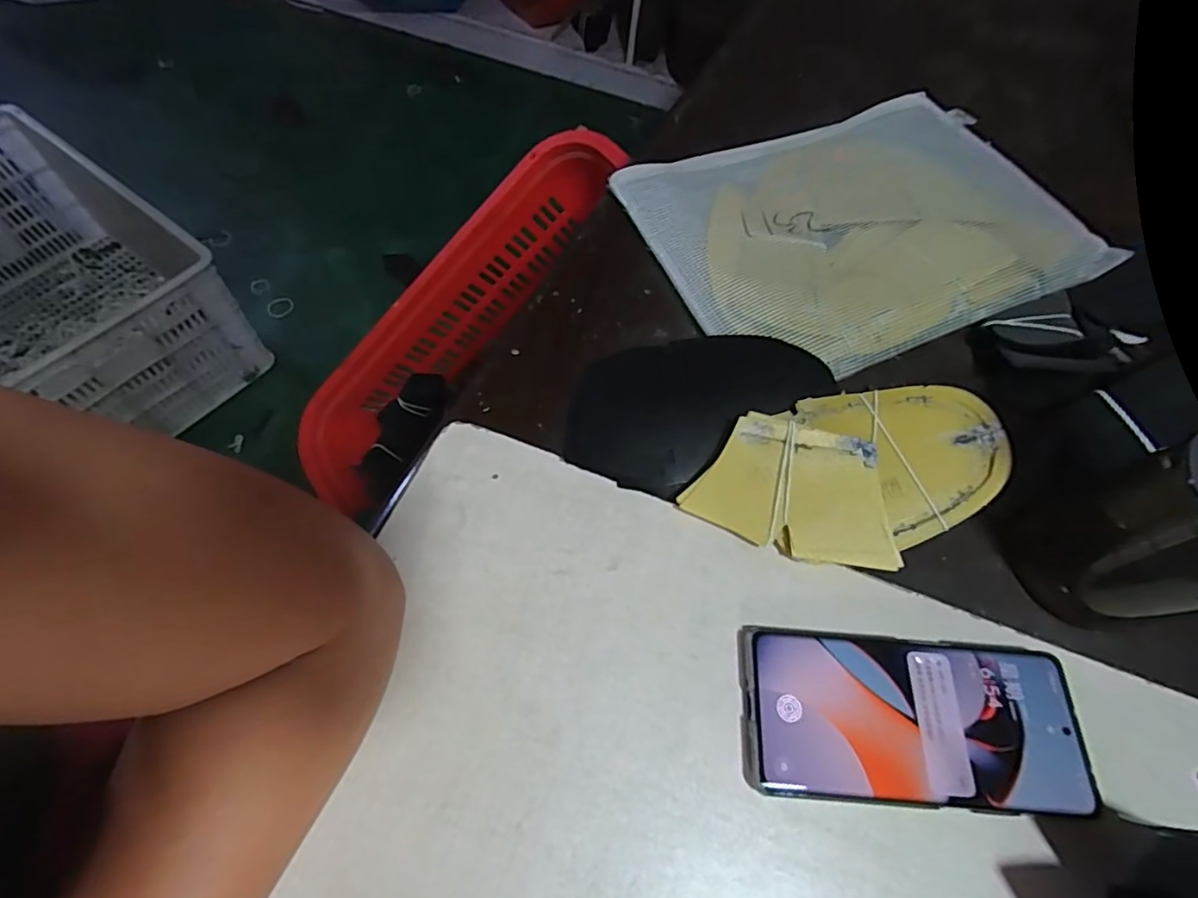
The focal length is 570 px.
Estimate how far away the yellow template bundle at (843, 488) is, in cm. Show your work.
Edge pixels: (676, 504), (1013, 465)
Actual span parallel to the image plane: about 19.8 cm
Span in the image = sqrt((1013 - 676)^2 + (504 - 465)^2) = 339 px
Depth = focal length * actual span / span in the image = 570 * 19.8 / 339 = 33.3 cm
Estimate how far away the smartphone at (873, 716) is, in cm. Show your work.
Edge pixels: (741, 709), (1082, 736)
Actual span parallel to the image plane: about 17.2 cm
Span in the image = sqrt((1082 - 741)^2 + (736 - 709)^2) = 342 px
Depth = focal length * actual span / span in the image = 570 * 17.2 / 342 = 28.7 cm
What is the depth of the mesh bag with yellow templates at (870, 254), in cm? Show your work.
Edge pixels: (612, 176), (1131, 254)
Actual span parallel to the image plane: about 40.2 cm
Span in the image = sqrt((1131 - 612)^2 + (254 - 176)^2) = 525 px
Depth = focal length * actual span / span in the image = 570 * 40.2 / 525 = 43.6 cm
